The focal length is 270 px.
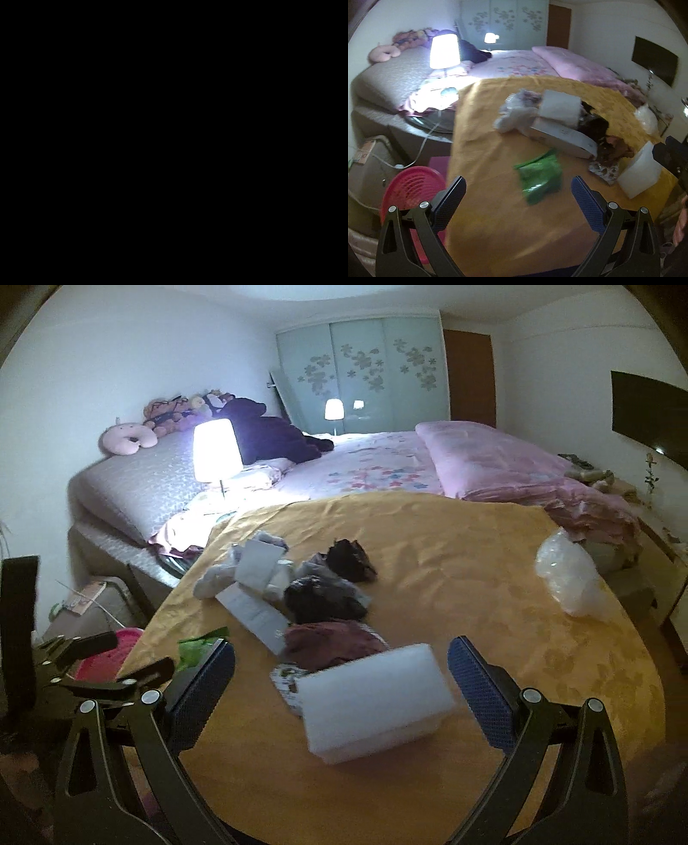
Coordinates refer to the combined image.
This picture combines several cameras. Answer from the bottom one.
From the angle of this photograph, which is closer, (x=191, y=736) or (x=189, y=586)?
(x=191, y=736)

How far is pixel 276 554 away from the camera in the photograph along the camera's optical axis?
9.12 inches

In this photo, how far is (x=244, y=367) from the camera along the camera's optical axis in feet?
6.636

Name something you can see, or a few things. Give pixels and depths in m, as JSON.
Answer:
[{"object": "white foam block", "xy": [374, 699], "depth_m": 0.118}, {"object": "bed", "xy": [366, 470], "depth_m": 1.115}]

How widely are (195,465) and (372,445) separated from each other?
4.110ft

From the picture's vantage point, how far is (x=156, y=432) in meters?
1.044

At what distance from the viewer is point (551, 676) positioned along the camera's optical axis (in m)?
0.160

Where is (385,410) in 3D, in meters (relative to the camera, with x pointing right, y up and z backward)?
(0.581, 2.090, -3.028)

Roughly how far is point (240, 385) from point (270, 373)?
2.801ft

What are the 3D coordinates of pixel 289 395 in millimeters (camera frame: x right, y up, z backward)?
(-698, 2312, -2948)

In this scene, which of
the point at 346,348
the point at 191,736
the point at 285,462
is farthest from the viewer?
the point at 346,348

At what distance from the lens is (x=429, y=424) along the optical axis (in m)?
1.693

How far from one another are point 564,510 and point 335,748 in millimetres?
826

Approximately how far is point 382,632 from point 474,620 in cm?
9.1

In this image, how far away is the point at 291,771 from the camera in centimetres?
13.8

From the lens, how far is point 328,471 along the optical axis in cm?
118.2

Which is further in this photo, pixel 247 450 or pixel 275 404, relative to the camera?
pixel 275 404

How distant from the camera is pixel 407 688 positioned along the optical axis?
0.398 ft
